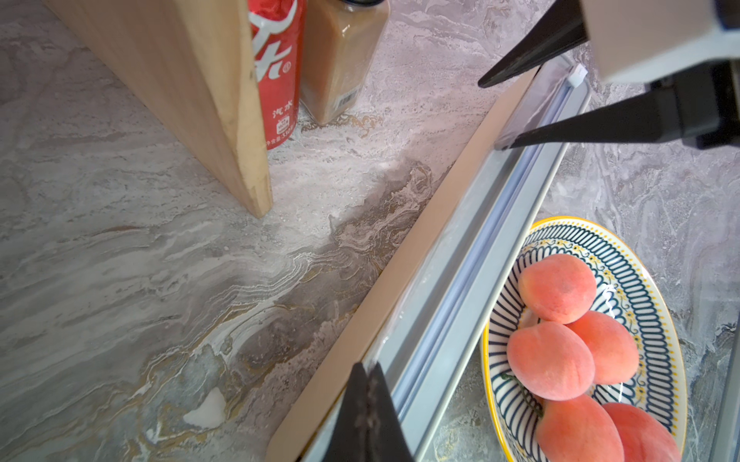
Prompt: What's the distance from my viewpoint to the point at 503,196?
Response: About 16.0 centimeters.

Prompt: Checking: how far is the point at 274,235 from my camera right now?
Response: About 18.1 centimeters.

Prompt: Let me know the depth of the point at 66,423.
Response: About 13.3 centimeters.

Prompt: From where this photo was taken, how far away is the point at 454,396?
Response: About 19.6 centimeters.

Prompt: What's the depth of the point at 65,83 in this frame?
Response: About 16.2 centimeters.

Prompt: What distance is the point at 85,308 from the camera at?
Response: About 14.4 centimeters.

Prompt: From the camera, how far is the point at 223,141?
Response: About 8.8 centimeters.

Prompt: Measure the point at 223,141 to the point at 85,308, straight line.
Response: About 13.9 centimeters.

